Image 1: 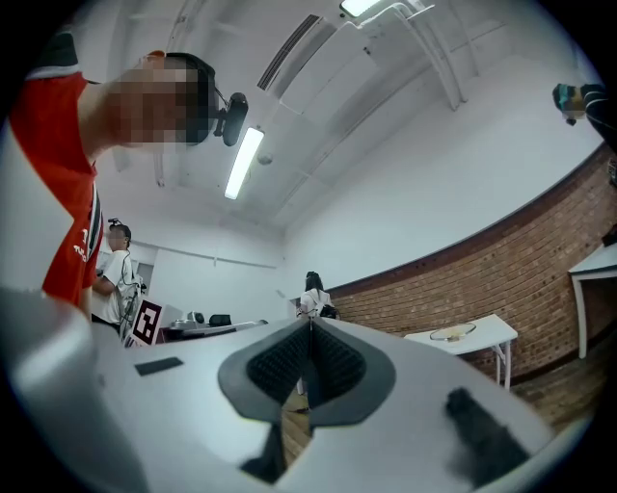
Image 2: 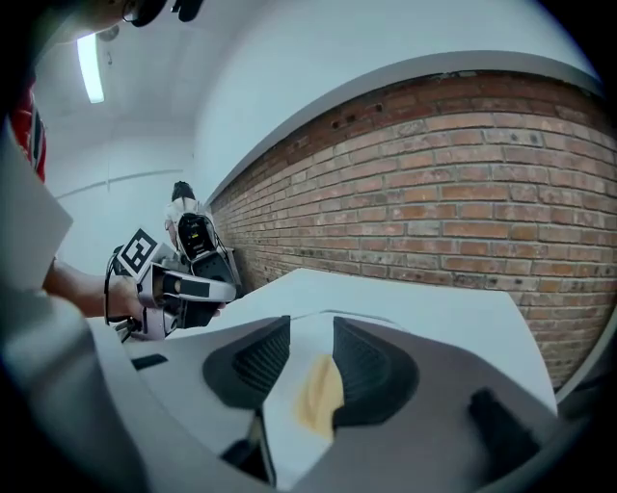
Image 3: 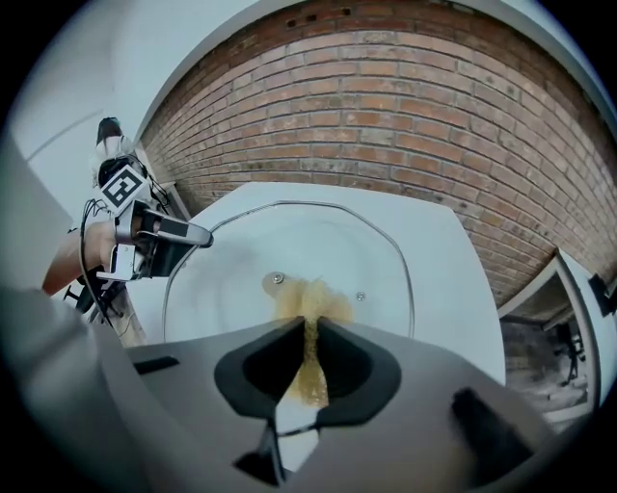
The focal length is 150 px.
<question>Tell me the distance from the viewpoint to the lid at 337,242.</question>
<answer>Around 0.29 m.</answer>
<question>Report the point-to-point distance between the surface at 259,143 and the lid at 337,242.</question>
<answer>Around 0.65 m.</answer>
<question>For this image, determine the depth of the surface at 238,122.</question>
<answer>Around 0.55 m.</answer>
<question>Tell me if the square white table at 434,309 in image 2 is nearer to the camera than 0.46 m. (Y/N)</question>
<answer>Y.</answer>
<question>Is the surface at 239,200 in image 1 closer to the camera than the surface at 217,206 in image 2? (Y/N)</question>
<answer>N.</answer>
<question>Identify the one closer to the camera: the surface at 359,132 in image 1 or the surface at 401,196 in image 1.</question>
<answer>The surface at 401,196 in image 1.</answer>
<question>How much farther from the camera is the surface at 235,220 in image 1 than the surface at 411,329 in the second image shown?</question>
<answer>2.77 m.</answer>
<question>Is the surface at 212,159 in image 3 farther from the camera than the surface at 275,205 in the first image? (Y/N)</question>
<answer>N.</answer>
